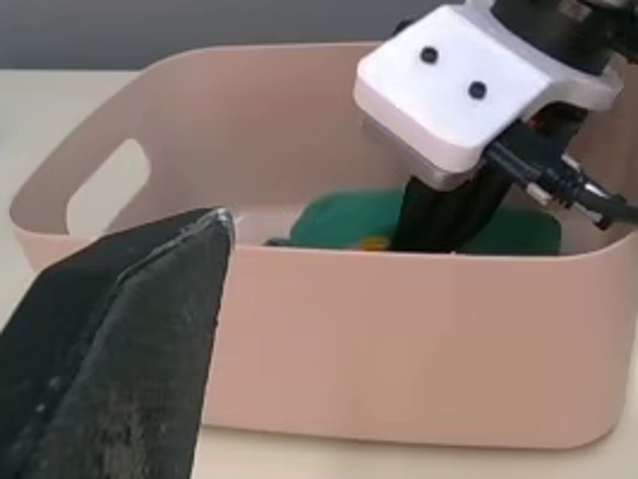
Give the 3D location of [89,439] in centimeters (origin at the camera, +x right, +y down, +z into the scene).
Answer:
(-1.5, 1.3, 7.0)

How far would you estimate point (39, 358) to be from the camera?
7.0 centimetres

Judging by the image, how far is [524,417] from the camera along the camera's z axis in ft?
1.082

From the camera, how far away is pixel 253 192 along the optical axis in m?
0.497

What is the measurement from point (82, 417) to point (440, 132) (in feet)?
0.720

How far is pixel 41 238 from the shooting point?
0.343 m

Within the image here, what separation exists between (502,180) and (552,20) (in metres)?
0.063

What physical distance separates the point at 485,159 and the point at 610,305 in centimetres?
6.1

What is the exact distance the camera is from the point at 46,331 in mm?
73

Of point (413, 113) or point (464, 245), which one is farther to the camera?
point (464, 245)

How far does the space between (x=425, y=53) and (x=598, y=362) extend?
11.6 cm

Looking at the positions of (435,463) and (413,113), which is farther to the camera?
(435,463)

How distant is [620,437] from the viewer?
346mm

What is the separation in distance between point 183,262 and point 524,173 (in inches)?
8.19

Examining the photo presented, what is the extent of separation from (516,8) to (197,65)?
198mm

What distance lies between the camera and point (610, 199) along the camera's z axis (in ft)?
0.928

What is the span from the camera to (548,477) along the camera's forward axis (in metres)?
0.338

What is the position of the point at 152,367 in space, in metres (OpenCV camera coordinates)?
(-0.013, 0.010, 0.081)

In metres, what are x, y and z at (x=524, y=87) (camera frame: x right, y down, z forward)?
(0.063, -0.047, 0.287)

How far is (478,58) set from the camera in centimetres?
28.9
